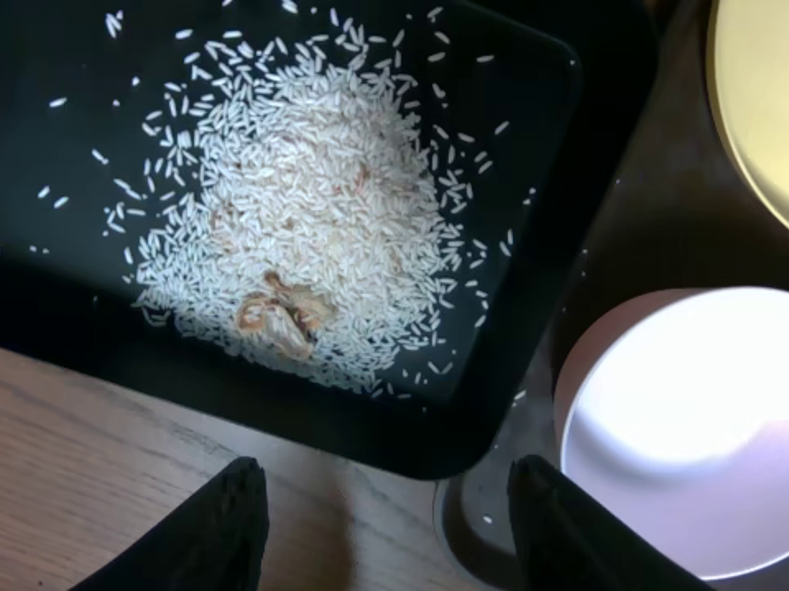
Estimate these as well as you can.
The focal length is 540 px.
The distance from the camera to the white bowl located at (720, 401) comes out to 9.6 inches.
The sideways correction needed to align the end effector with the white bowl is 6.1 inches right.
